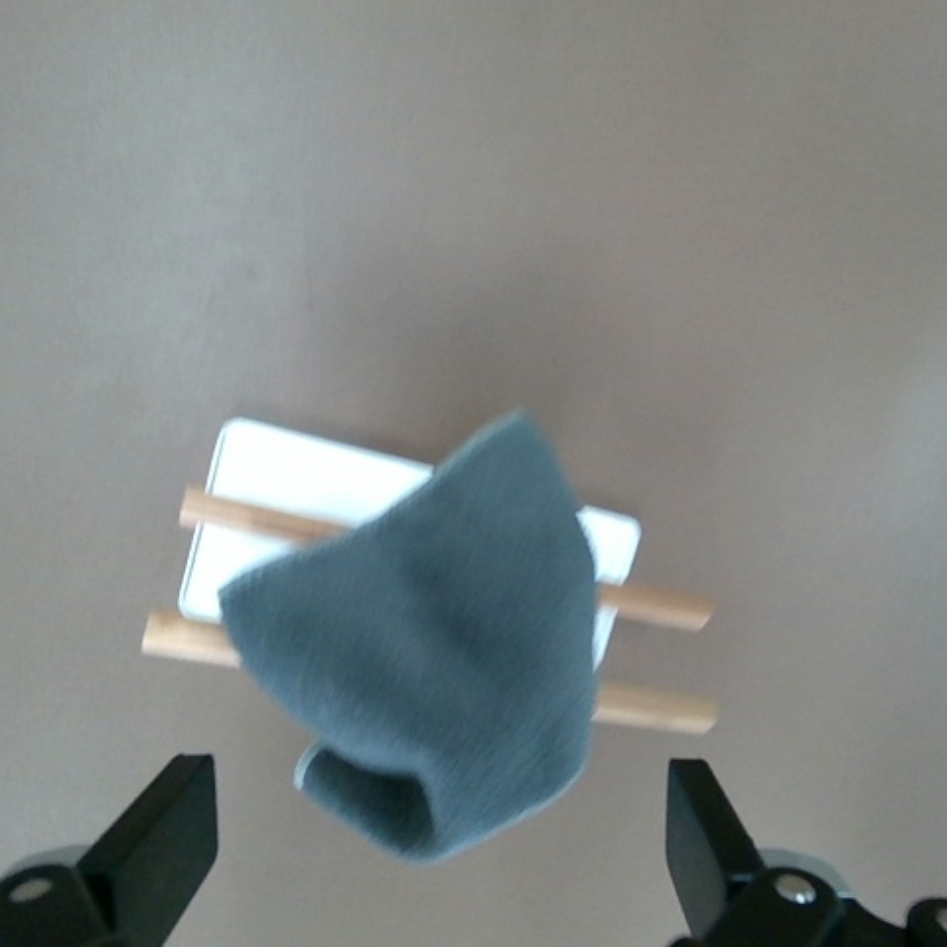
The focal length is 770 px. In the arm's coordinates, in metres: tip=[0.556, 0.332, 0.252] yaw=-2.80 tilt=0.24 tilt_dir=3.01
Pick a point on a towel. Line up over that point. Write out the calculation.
Towel: pixel (423, 640)
Spot straight below the gripper: (407, 641)
Error right in the image ~ 0.005 m
Error up in the image ~ -0.001 m
Image right, in the arm's axes = (cos(yaw), sin(yaw)) = (cos(-2.80), sin(-2.80)) = (-0.942, -0.335)
Image up, in the arm's axes = (-sin(yaw), cos(yaw)) = (0.335, -0.942)
Move = error right * image right + error up * image up = 0.005 * (-0.942, -0.335) + (-0.001) * (0.335, -0.942) = (-0.005, -0.001) m
New position = tip + move = (0.556, 0.332) + (-0.005, -0.001) = (0.551, 0.331) m
Length of the move = sqrt((-0.005)**2 + (-0.001)**2) = 0.005 m
Lined up before moving (within 0.02 m)? 0.005 < 0.02, so yes
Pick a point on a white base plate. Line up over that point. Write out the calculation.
White base plate: pixel (265, 464)
Spot straight below the gripper: (407, 641)
Error right in the image ~ -0.052 m
Error up in the image ~ 0.028 m
Image right, in the arm's axes = (cos(yaw), sin(yaw)) = (cos(-2.80), sin(-2.80)) = (-0.942, -0.335)
Image up, in the arm's axes = (-sin(yaw), cos(yaw)) = (0.335, -0.942)
Move = error right * image right + error up * image up = -0.052 * (-0.942, -0.335) + 0.028 * (0.335, -0.942) = (0.058, -0.009) m
New position = tip + move = (0.556, 0.332) + (0.058, -0.009) = (0.614, 0.323) m
Length of the move = sqrt(0.058**2 + (-0.009)**2) = 0.059 m
Lined up before moving (within 0.02 m)? 0.059 >= 0.02, so no
